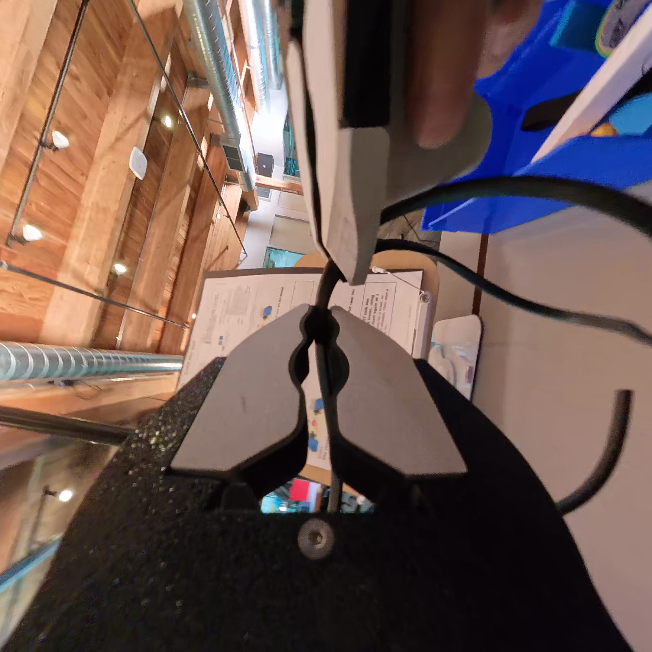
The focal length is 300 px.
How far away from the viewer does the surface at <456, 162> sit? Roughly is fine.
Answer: The camera is 4 inches from the surface at <456, 162>.
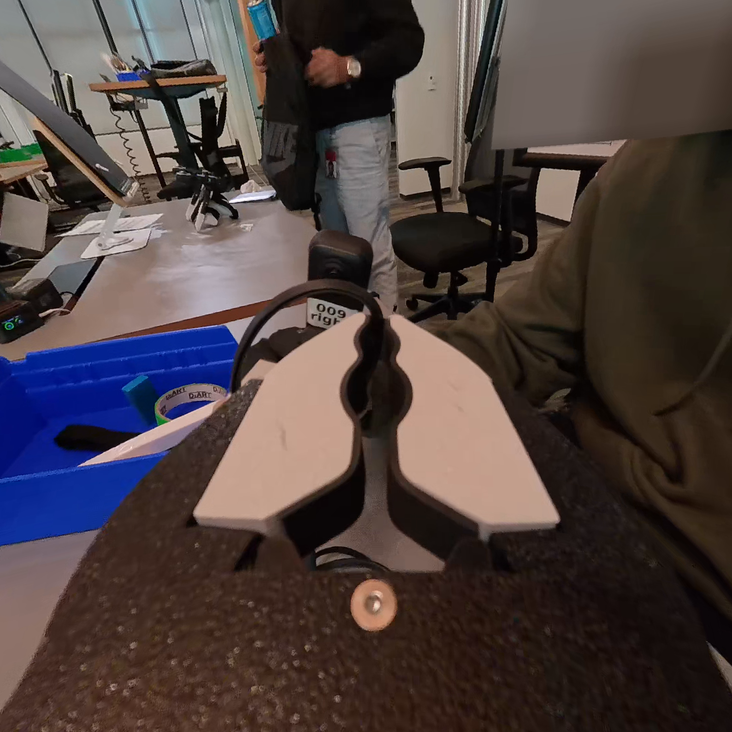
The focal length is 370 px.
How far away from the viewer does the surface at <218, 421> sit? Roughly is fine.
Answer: The camera is 3 inches from the surface at <218, 421>.
